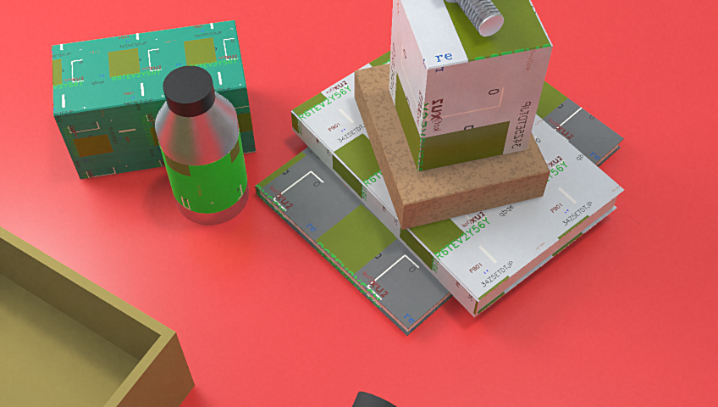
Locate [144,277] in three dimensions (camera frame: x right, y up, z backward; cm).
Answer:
(-14.3, -4.9, -62.7)

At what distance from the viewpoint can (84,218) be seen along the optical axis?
2.141 ft

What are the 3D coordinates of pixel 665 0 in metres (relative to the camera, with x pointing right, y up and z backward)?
(0.252, 0.167, -0.773)

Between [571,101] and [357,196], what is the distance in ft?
0.593

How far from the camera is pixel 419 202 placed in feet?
1.922

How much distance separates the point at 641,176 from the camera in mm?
674

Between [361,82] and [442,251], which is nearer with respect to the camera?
[442,251]

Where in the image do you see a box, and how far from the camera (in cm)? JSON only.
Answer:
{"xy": [130, 95], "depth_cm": 61.9}

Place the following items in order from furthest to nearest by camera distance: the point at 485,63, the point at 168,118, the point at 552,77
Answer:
1. the point at 552,77
2. the point at 168,118
3. the point at 485,63

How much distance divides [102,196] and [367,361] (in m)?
0.225

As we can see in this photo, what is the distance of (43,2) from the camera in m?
0.769

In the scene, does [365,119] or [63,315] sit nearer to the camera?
[63,315]

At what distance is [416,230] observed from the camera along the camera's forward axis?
0.608 metres

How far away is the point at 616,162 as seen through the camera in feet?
2.235

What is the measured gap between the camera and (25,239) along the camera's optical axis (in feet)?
2.110

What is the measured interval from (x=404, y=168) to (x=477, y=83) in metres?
0.086

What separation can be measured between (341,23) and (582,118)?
0.681ft

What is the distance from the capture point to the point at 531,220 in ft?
2.011
